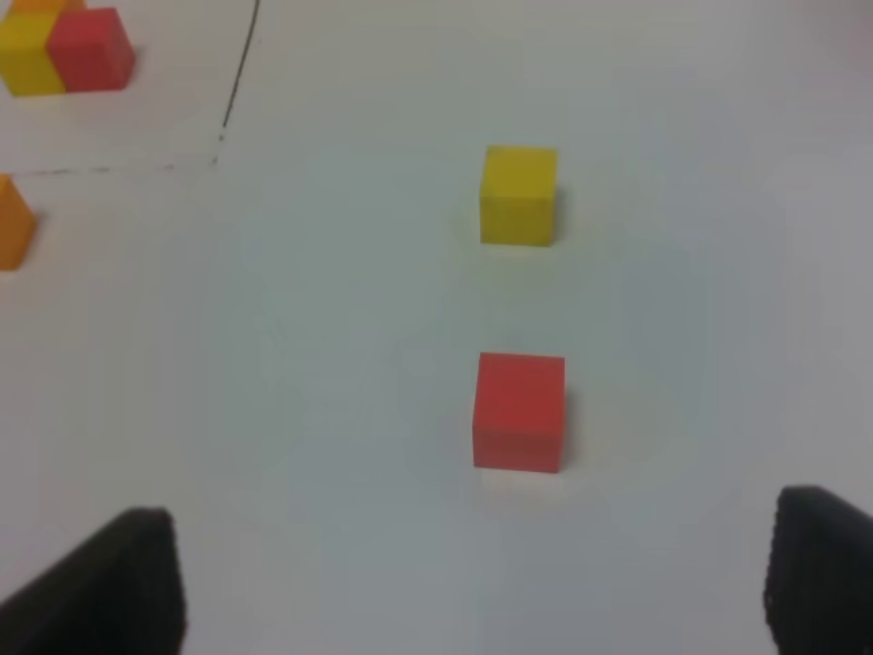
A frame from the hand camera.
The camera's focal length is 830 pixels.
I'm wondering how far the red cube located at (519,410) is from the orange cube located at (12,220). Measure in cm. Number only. 32.1
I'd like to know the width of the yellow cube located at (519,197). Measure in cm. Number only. 4.1
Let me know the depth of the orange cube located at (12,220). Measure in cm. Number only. 48.6
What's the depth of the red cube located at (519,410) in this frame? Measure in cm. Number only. 37.2
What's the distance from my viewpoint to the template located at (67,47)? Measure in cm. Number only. 56.3
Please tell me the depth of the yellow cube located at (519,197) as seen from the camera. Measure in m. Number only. 0.454
